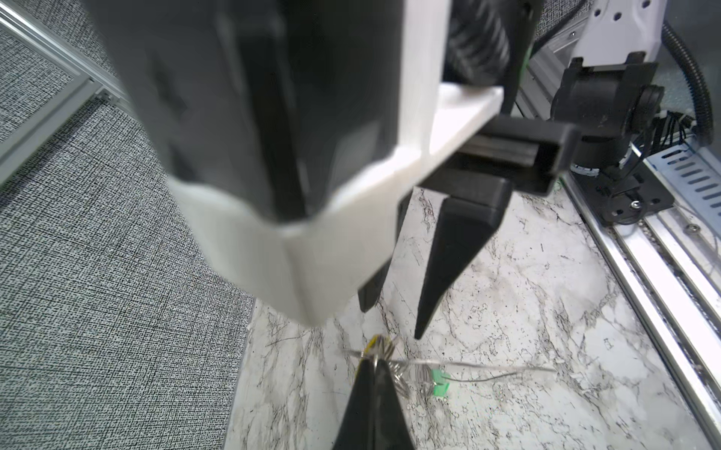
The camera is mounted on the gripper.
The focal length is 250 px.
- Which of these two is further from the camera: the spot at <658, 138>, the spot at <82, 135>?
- Of the spot at <658, 138> and the spot at <82, 135>, the one farther from the camera is the spot at <82, 135>.
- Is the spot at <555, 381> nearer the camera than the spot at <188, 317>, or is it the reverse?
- From the camera's viewpoint, the closer of the spot at <555, 381> and the spot at <188, 317> is the spot at <555, 381>.
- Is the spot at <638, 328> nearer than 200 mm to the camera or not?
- No.
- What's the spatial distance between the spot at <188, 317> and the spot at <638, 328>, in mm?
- The segment joining the spot at <188, 317> and the spot at <638, 328> has a length of 767 mm.
